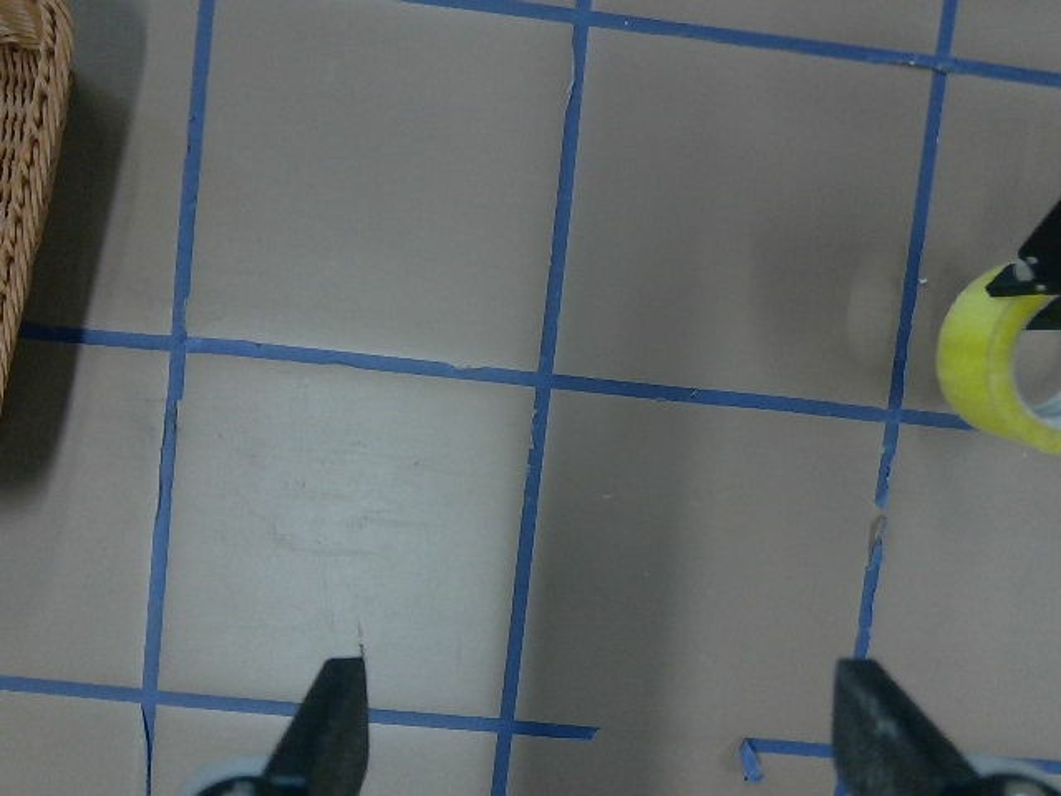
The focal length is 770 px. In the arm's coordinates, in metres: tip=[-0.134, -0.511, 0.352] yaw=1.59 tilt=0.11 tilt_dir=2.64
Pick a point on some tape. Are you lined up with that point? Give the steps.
Tape: at (982, 330)
Spot straight below the gripper: (528, 479)
Offset right in the picture ≈ 0.244 m
Offset up in the picture ≈ 0.086 m
Picture right, in the arm's axes = (cos(yaw), sin(yaw)) = (cos(1.59), sin(1.59)) = (-0.019, 1.000)
Picture up, in the arm's axes = (-sin(yaw), cos(yaw)) = (-1.000, -0.019)
Move = offset right · picture right + offset up · picture up = 0.244 · (-0.019, 1.000) + 0.086 · (-1.000, -0.019) = (-0.091, 0.242) m
Target = tip + move = (-0.134, -0.511) + (-0.091, 0.242) = (-0.225, -0.269) m
Length of the move = √((-0.091)² + 0.242²) = 0.259 m
Lined up (within 0.02 m)? 0.259 ≥ 0.02, so no
